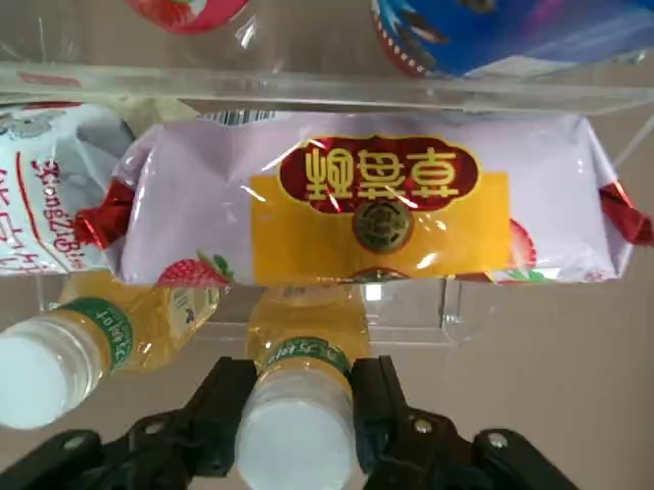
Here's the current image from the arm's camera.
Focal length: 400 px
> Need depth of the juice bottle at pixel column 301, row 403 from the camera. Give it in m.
0.107 metres
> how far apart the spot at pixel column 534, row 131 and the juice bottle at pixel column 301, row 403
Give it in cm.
11.2 centimetres
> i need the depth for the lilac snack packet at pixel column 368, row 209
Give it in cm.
12.3 centimetres
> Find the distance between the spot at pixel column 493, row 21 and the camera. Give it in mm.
74 millimetres
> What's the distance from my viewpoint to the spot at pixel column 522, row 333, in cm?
31.9 centimetres
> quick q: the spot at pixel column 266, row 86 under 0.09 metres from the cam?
nope
